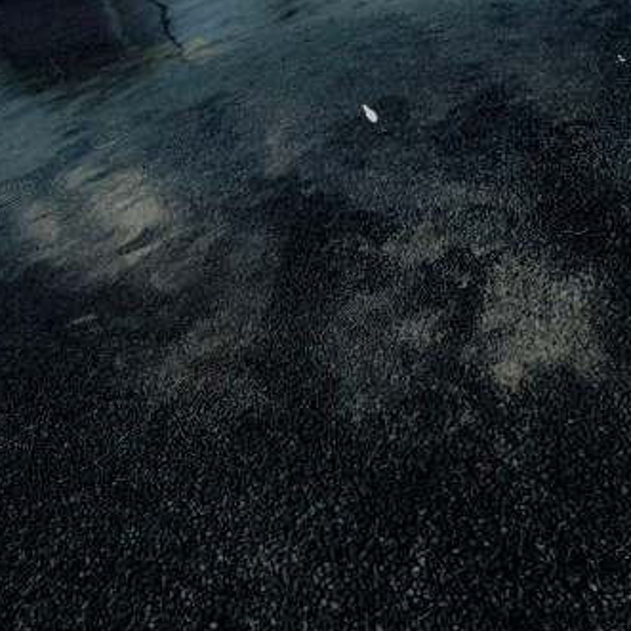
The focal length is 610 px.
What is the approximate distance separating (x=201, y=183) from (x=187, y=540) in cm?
172

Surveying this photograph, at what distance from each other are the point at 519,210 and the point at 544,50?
1.25 metres

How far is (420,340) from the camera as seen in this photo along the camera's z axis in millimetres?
1540

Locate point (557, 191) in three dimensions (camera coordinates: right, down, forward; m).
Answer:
(0.76, -0.39, 1.81)

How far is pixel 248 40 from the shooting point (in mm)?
4215

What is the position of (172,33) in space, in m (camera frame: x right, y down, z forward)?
(-1.13, -2.31, 5.09)

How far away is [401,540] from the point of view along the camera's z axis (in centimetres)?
116

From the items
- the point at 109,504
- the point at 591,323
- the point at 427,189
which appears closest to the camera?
the point at 591,323

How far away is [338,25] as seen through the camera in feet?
12.6

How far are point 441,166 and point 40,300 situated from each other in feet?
5.04

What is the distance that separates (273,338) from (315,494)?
0.55 meters

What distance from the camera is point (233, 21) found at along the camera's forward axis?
477 centimetres

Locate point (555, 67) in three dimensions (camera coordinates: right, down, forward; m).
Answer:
(1.02, -1.05, 2.44)

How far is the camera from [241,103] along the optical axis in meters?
3.30

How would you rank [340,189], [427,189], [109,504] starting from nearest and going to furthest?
1. [109,504]
2. [427,189]
3. [340,189]

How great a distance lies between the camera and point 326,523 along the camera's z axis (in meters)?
1.25

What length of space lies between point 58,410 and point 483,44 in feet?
8.03

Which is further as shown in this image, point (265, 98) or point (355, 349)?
point (265, 98)

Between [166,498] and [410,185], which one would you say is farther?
[410,185]

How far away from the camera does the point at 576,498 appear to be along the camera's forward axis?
1095mm

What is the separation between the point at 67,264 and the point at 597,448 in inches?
82.3

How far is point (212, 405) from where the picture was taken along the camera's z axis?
1.63 meters
